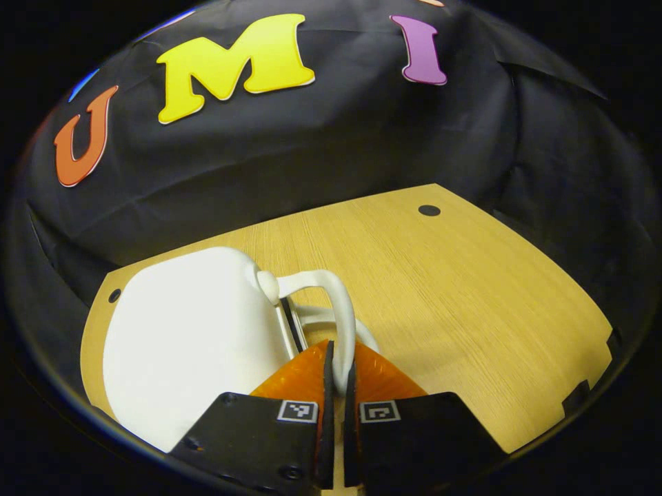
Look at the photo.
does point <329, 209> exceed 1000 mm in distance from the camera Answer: nope
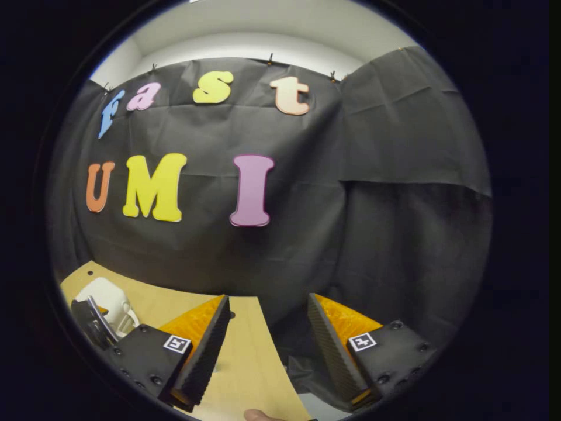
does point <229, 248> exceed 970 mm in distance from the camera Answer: nope
